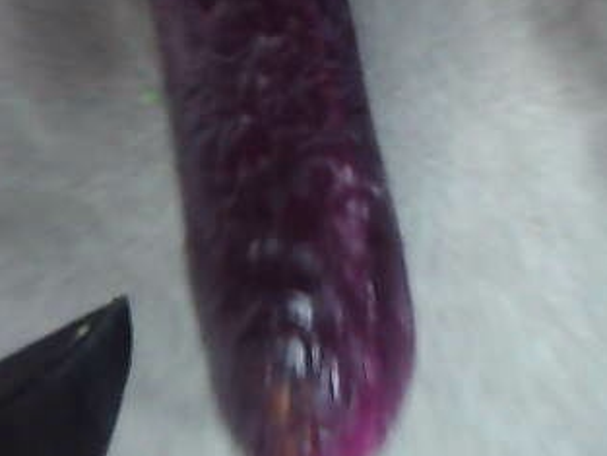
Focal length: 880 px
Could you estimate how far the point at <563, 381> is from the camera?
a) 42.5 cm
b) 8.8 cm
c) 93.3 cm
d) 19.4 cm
d

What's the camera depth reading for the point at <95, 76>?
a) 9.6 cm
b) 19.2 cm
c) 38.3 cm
b

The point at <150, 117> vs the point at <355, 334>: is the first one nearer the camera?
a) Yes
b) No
b

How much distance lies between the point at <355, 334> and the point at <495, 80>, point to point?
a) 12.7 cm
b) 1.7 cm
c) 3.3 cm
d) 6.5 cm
d

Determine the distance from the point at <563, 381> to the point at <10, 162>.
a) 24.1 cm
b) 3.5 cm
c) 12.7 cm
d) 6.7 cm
c

